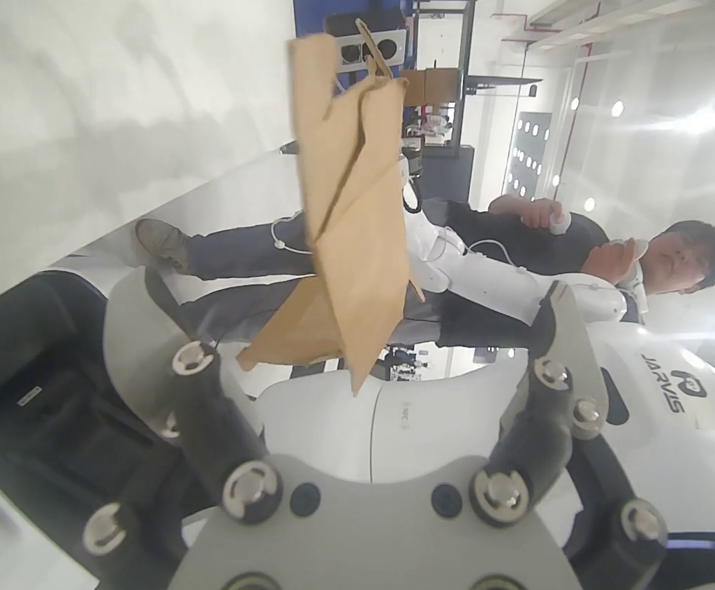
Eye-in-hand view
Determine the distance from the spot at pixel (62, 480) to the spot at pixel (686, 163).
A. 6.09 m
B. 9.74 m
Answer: A
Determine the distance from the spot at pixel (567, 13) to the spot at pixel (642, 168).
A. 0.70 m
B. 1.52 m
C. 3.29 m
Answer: C
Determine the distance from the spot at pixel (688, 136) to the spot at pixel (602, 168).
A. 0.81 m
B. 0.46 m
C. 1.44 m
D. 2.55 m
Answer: C
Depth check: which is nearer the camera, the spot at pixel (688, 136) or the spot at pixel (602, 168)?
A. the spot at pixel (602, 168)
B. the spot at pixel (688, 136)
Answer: B
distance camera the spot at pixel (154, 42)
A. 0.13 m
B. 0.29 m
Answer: B
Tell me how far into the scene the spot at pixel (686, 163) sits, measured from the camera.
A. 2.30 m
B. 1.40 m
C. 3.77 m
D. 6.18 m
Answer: C
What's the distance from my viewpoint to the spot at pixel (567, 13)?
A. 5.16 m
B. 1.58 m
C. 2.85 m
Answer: A
